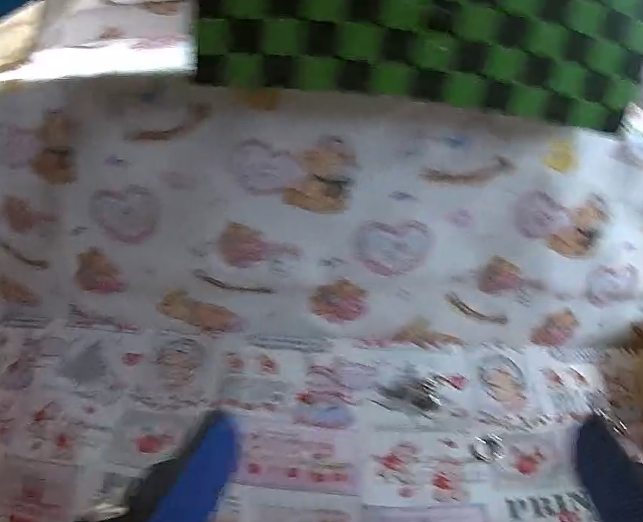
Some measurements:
What's the depth to the spot at pixel 177,367, in m?
=> ~0.221 m
The spot at pixel 353,330 or the spot at pixel 514,497: which one is farther away from the camera?
=> The spot at pixel 353,330
How far is the spot at pixel 33,229 located from the spot at pixel 414,297, in m?
=> ~0.207 m
how far between the spot at pixel 568,514 and the spot at pixel 353,330
(in m)
=> ~0.144 m
Quick one: depth of the spot at pixel 568,514, in m?
=> ~0.156 m
I'd like the distance from the camera to the spot at pixel 414,297. (in m)
=> ~0.232 m
Which of the two, the spot at pixel 257,116 or the spot at pixel 33,229, is further from the camera?
=> The spot at pixel 33,229
